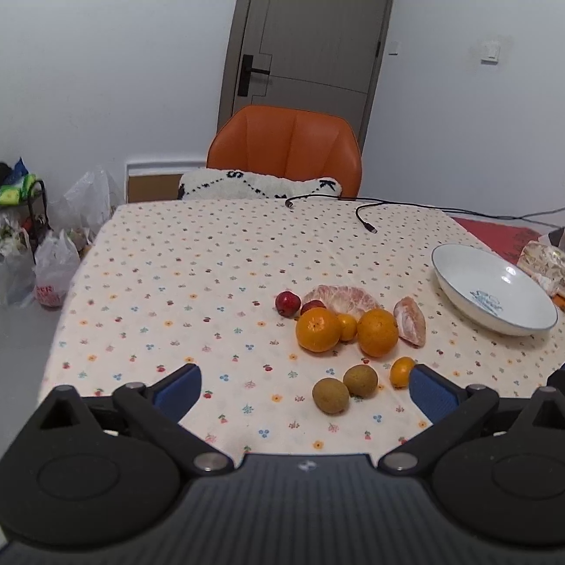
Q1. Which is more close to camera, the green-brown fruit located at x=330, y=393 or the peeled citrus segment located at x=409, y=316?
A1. The green-brown fruit.

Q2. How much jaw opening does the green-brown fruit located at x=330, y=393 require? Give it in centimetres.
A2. 2.5 cm.

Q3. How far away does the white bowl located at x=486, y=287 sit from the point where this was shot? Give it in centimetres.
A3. 43.4 cm.

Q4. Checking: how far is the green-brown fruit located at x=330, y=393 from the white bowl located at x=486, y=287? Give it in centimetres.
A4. 33.7 cm.

